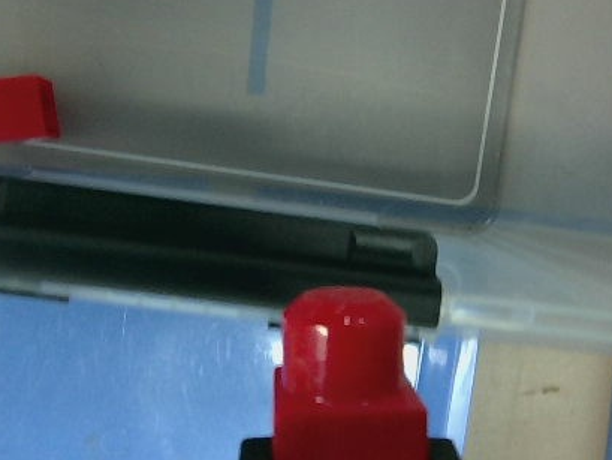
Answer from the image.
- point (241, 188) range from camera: 39.0 cm.
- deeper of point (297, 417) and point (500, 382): Point (500, 382).
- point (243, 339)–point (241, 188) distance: 8.8 cm.
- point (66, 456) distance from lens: 40.2 cm.
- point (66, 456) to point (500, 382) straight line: 26.0 cm.
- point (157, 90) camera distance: 38.2 cm.
